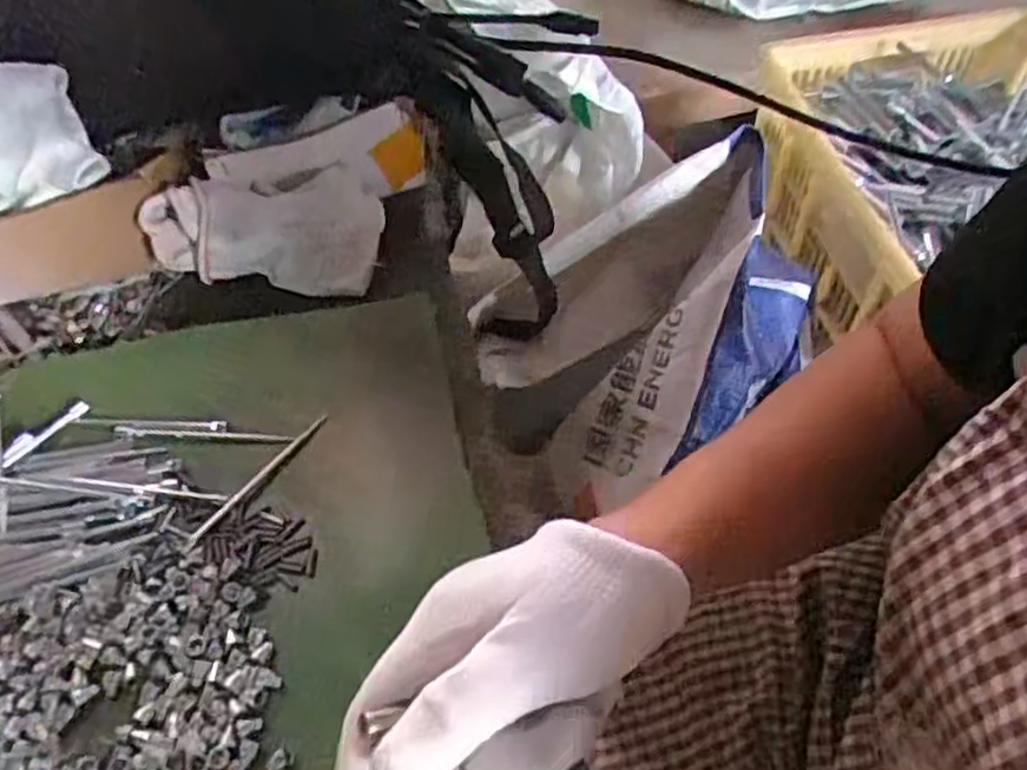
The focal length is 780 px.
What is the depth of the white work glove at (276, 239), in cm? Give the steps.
Edges: (137, 223), (384, 223)
True size ≈ 14.1 cm
Size in the image = 384 - 137 = 247 px
Distance = focal length * true size / size in the image = 780 * 14.1 / 247 = 44.5 cm
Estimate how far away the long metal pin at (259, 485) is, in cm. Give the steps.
Edges: (185, 547), (327, 420)
True size ≈ 9.0 cm
Size in the image = sqrt((327 - 185)^2 + (547 - 420)^2) = 191 px
Distance = focal length * true size / size in the image = 780 * 9.0 / 191 = 36.8 cm
